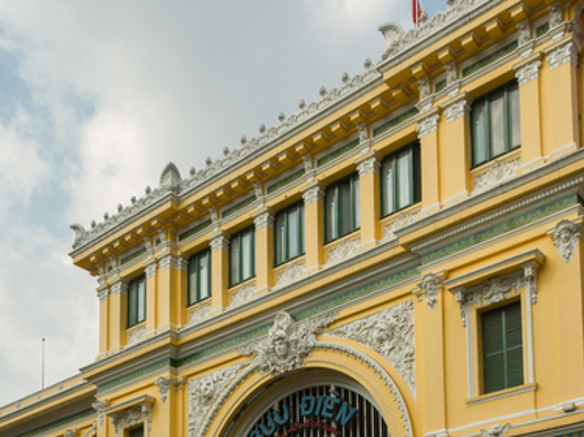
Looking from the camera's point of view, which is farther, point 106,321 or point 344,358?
point 106,321

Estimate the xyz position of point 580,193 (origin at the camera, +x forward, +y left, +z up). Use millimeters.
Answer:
(23722, -5960, 503)

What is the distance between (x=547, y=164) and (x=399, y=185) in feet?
17.5

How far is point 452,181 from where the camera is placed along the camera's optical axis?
26.7 meters

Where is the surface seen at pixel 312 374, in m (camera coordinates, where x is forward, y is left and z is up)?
(29.35, -0.53, -4.08)

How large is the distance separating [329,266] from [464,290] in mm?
4790

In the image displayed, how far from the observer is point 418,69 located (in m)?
27.8

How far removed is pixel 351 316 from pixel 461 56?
6.90 meters

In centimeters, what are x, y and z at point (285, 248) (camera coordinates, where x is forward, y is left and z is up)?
(3159, 18, -83)

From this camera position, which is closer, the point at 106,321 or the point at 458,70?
the point at 458,70

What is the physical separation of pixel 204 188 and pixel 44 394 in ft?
40.3

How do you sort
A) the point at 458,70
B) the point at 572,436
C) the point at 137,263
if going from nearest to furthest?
the point at 572,436
the point at 458,70
the point at 137,263

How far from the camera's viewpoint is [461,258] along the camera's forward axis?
1003 inches

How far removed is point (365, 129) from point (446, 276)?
5.68m

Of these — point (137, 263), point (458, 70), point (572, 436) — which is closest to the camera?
point (572, 436)

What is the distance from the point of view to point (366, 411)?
2795cm

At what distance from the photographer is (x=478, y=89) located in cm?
2692

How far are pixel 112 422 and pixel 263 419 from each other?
6382mm

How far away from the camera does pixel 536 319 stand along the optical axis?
2378cm

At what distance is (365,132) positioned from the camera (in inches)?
1170

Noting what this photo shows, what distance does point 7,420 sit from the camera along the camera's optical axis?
42.6 metres

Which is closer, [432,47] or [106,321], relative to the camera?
[432,47]

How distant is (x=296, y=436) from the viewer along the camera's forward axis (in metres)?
29.6
